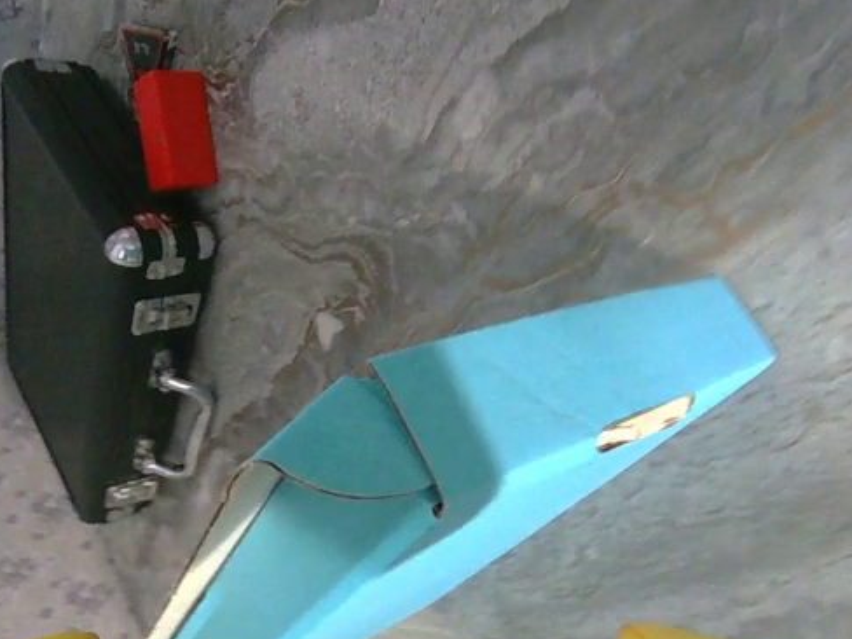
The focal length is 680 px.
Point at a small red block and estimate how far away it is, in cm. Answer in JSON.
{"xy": [170, 98], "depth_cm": 36.8}
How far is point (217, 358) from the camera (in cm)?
44.5
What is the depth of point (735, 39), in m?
0.174
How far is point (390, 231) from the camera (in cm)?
29.1
